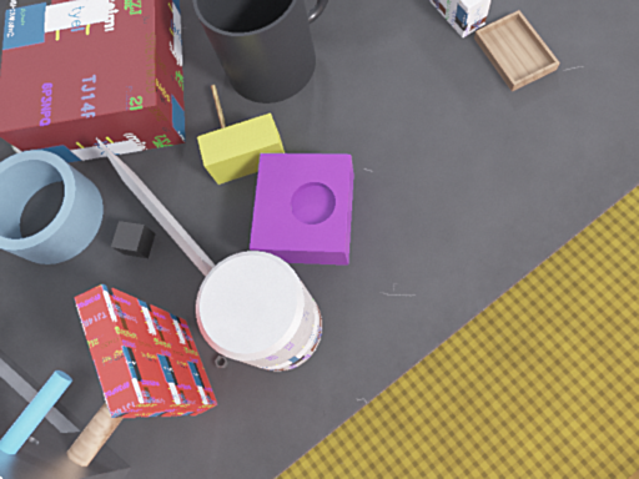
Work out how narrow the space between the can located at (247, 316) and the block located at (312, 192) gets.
20mm.
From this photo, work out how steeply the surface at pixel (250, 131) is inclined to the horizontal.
0 degrees.
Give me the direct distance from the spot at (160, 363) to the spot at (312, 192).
186mm.
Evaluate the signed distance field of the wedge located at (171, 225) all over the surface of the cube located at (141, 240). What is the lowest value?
9mm.
